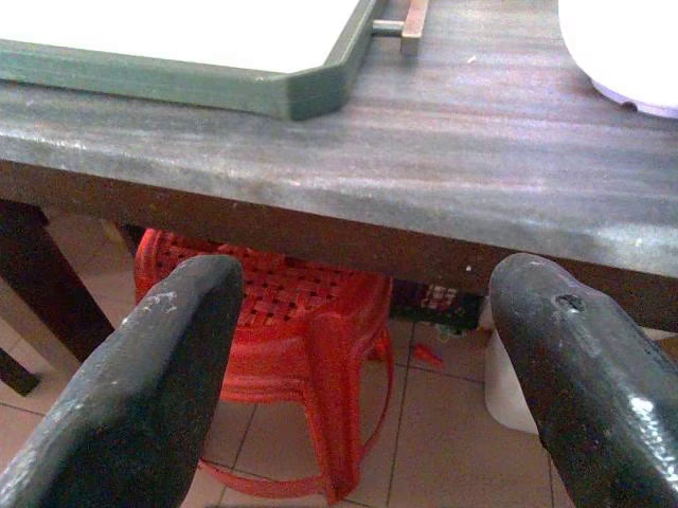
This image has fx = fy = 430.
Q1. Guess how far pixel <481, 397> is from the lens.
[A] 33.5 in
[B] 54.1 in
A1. [A] 33.5 in

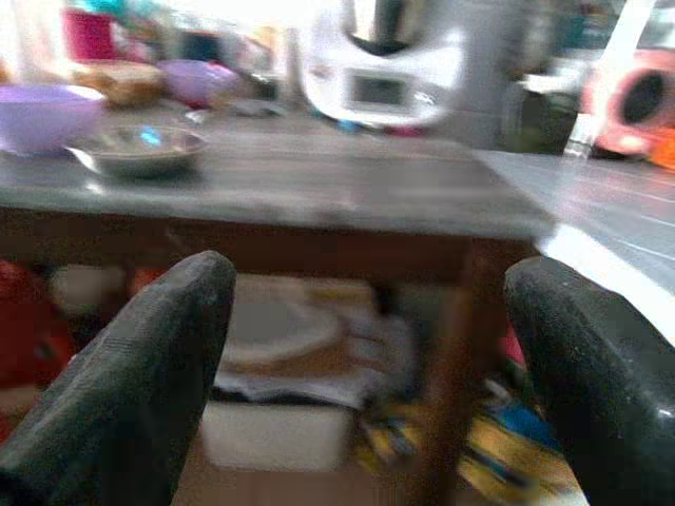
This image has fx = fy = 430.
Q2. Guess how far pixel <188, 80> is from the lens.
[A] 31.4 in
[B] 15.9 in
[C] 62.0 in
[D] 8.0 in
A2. [A] 31.4 in

